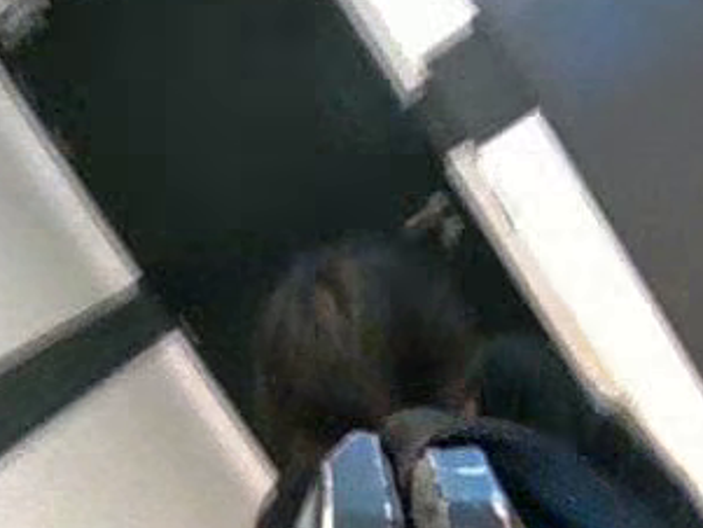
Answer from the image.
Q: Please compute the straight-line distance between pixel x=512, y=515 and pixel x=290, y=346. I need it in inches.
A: That's roughly 30 in.
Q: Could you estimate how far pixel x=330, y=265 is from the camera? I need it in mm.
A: Estimated at 872 mm.
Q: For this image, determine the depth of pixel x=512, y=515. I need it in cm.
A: Close to 8 cm.
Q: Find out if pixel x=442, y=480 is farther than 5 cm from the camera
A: yes
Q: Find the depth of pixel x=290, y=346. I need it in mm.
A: It's about 844 mm away.
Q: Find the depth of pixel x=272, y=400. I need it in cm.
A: Looks like 86 cm.
